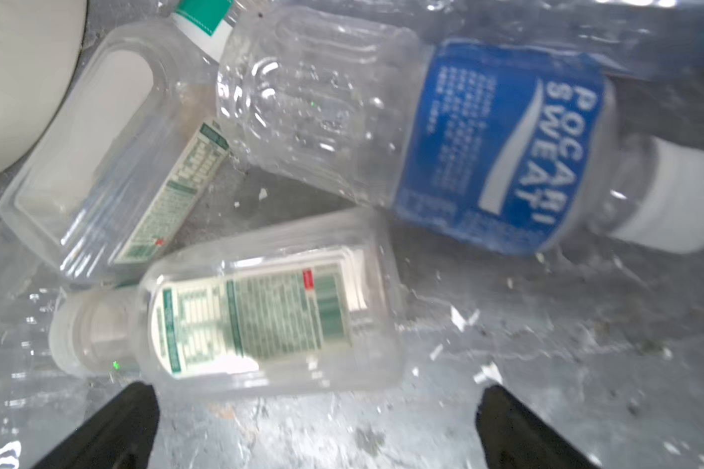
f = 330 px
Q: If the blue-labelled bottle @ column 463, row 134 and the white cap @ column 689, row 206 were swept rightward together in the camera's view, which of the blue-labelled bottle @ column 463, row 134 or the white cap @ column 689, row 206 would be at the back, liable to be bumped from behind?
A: the blue-labelled bottle
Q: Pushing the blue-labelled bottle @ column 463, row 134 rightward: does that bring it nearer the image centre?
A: no
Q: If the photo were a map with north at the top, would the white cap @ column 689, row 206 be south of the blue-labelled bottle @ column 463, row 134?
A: yes
